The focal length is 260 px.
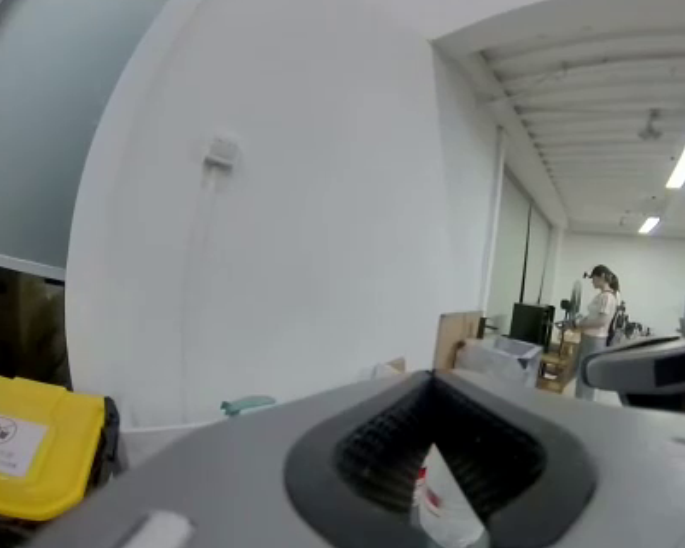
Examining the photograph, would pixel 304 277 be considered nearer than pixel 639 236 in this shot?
Yes

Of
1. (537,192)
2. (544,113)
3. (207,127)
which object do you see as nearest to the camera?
(207,127)

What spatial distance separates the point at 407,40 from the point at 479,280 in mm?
1721

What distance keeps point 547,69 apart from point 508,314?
2729mm

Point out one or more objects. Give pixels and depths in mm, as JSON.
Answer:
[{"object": "dustpan", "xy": [248, 405], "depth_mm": 501}]

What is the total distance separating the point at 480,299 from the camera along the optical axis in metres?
1.82

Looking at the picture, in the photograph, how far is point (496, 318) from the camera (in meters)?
2.51

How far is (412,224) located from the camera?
1.26 metres

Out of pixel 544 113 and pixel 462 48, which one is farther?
pixel 544 113

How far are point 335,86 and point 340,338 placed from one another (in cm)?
103.4

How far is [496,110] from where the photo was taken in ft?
5.31

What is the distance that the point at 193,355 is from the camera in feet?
2.56

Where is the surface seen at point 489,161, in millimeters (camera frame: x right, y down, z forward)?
(1144, -918, 1710)

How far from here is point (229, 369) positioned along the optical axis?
0.85 metres

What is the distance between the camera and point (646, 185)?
5.455 feet

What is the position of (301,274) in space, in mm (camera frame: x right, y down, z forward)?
(-148, 1, 962)

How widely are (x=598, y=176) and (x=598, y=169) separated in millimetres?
203

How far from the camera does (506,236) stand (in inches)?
97.24
